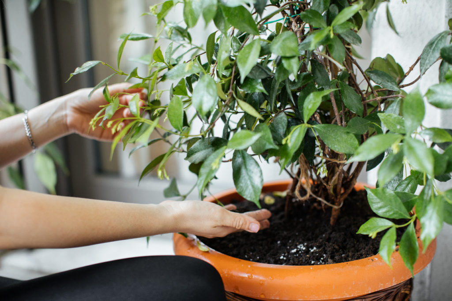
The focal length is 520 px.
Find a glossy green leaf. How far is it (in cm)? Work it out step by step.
Position in the image: (247, 176)
Endpoints: (239, 150), (258, 207)
Size in pixels = √((258 − 239)² + (207 − 150)²) = 60 px
Physical size ≈ 9.2 cm
Distance from the camera = focal length × physical size / size in pixels = 520 × 9.2 / 60 = 79.7 cm
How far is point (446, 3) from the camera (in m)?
1.14
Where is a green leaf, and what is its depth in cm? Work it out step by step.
Position in the image: (431, 221)
Endpoints: (424, 251), (438, 197)
Size in pixels = √((438 − 424)² + (251 − 197)²) = 56 px
Physical size ≈ 7.3 cm
Distance from the camera = focal length × physical size / size in pixels = 520 × 7.3 / 56 = 67.8 cm
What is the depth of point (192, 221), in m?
0.93
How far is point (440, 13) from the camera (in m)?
1.16
